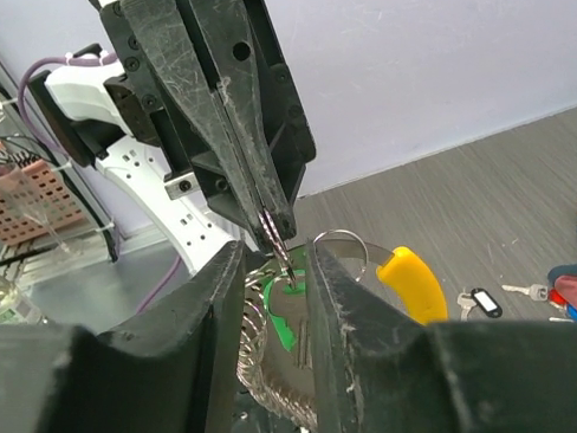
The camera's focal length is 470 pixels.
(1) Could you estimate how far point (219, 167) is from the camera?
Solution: Depth: 0.21 meters.
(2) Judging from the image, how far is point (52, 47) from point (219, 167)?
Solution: It comes to 0.60 meters.
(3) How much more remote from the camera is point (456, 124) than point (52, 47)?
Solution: 0.23 meters.
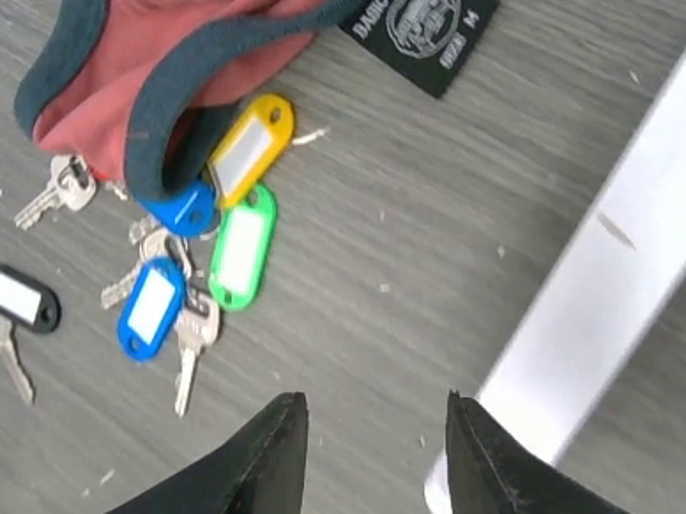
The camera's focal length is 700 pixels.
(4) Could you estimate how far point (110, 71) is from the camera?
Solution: Depth: 0.28 meters.
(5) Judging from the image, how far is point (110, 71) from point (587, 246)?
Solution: It comes to 0.19 meters.
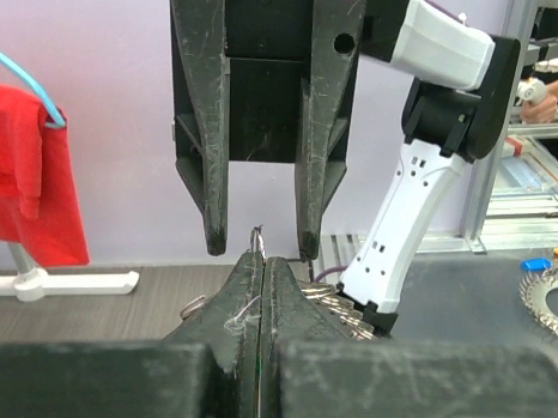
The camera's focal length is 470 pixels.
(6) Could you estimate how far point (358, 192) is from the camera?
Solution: Depth: 0.84 meters.
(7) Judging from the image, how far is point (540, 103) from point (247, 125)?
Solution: It comes to 1.24 meters.
